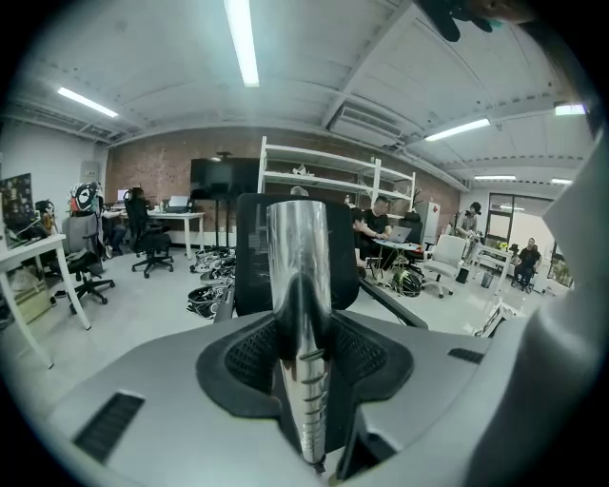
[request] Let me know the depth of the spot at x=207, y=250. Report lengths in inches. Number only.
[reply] 99.1
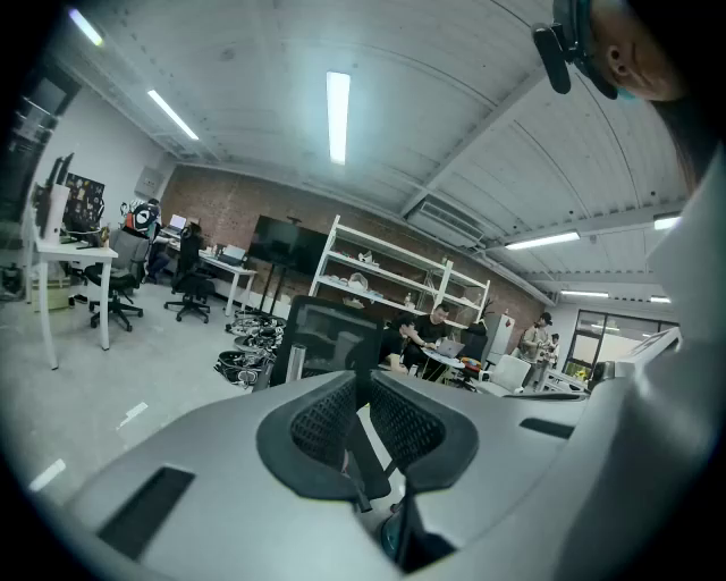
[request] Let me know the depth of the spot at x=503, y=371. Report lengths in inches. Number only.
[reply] 80.2
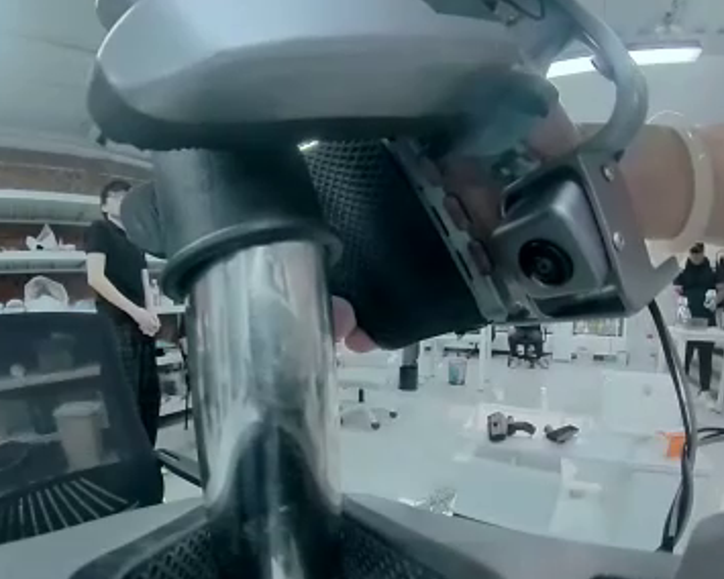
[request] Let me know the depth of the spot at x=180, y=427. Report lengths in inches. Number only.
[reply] 89.9
